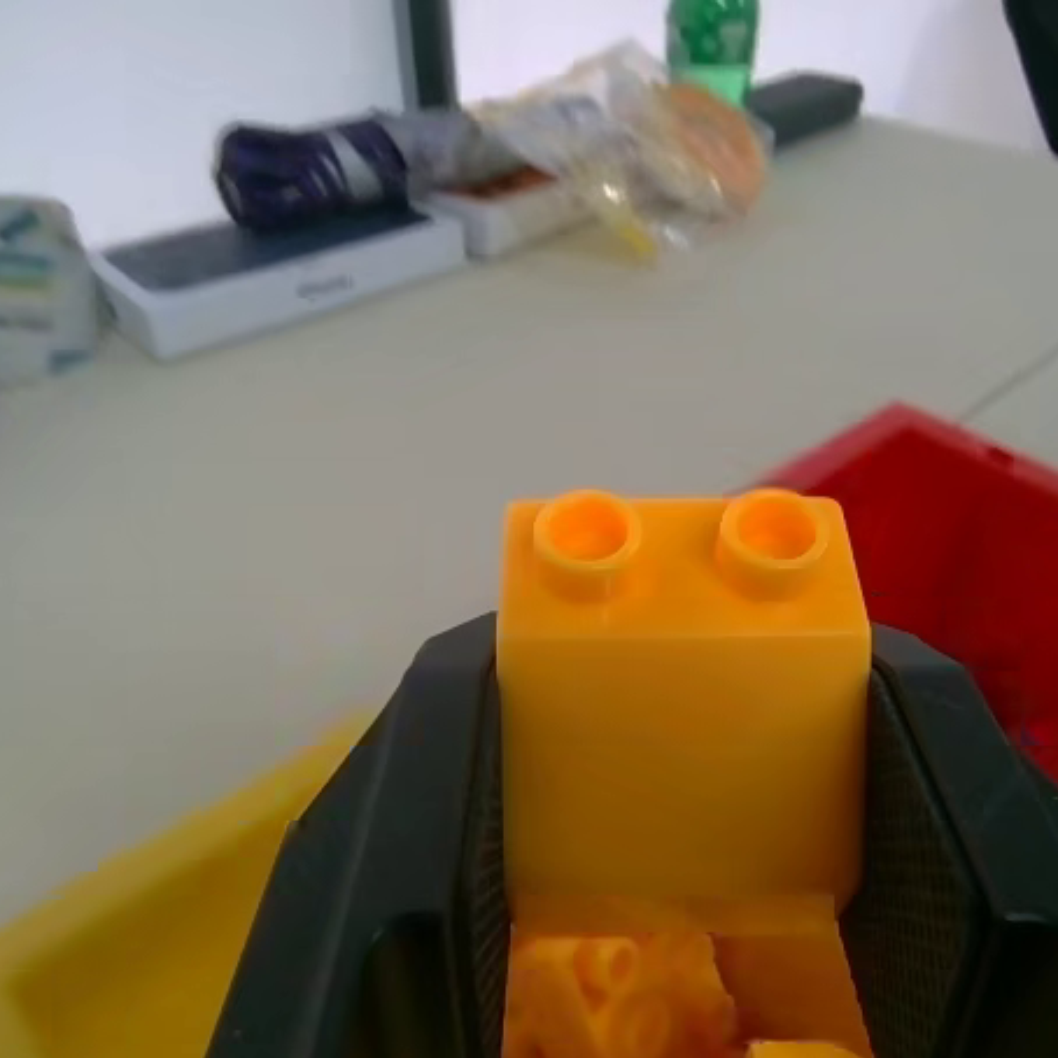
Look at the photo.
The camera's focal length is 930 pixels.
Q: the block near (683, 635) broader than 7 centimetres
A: no
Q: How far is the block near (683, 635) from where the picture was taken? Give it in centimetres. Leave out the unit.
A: 7.7
